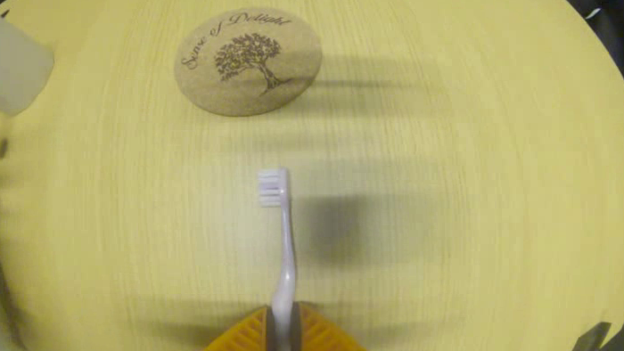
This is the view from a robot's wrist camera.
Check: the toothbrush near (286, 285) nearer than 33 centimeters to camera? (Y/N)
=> Y
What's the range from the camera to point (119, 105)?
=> 16.0 centimeters
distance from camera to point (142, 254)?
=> 14.3 centimeters
